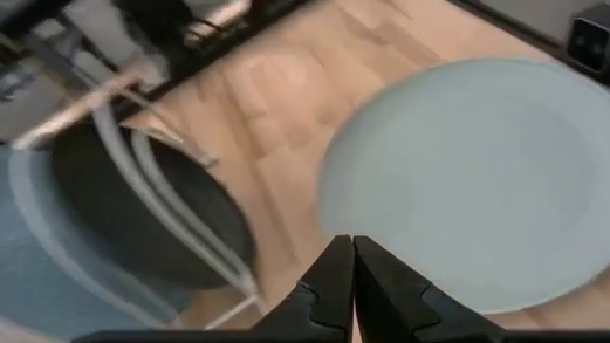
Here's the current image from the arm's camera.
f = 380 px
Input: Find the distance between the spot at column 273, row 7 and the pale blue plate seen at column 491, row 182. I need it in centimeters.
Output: 48.6cm
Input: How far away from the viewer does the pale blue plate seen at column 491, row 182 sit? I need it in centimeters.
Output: 32.1cm
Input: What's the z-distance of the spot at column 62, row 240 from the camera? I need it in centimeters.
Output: 26.2cm
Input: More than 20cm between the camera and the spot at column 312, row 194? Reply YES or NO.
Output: YES
